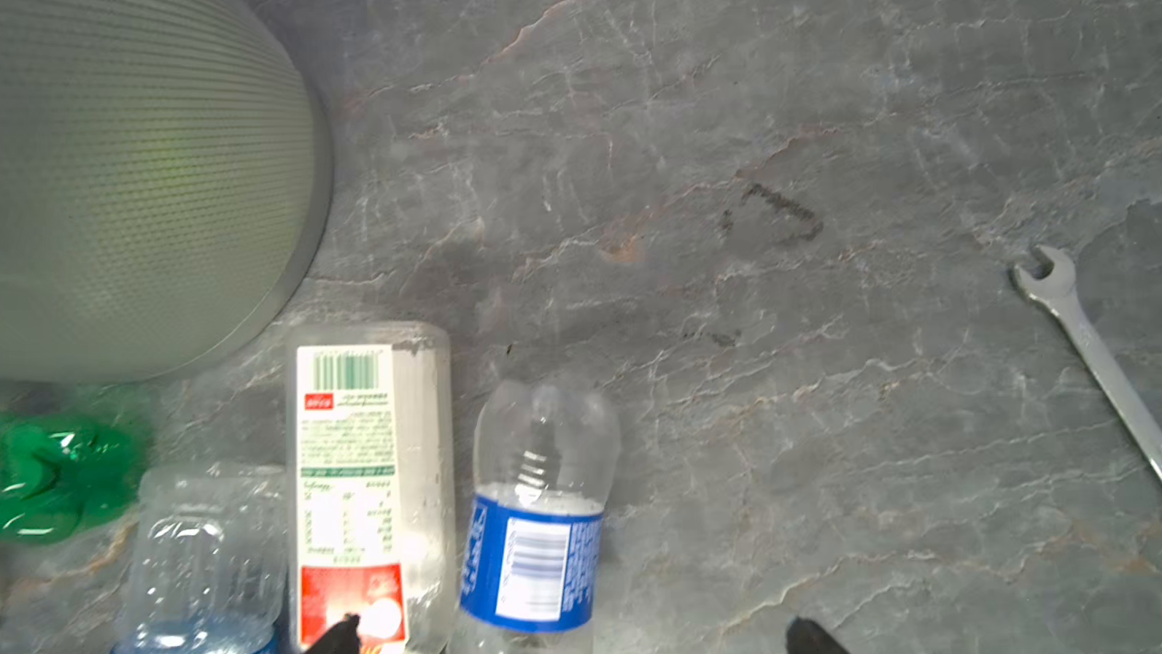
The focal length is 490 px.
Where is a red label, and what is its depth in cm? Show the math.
Location: (339, 593)
Edges: (301, 615), (404, 611)
Size in pixels = sqrt((404 - 301)**2 + (615 - 611)**2) = 103 px
Actual size ~ 4.0 cm
Depth = focal length * actual size / size in pixels = 490 * 4.0 / 103 = 19.0 cm
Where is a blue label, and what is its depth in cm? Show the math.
Location: (533, 556)
Edges: (464, 558), (594, 577)
Size in pixels = sqrt((594 - 464)**2 + (577 - 558)**2) = 131 px
Actual size ~ 5.3 cm
Depth = focal length * actual size / size in pixels = 490 * 5.3 / 131 = 19.8 cm
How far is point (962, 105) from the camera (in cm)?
24.4
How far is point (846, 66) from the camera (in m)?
0.254
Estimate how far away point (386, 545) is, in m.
0.193
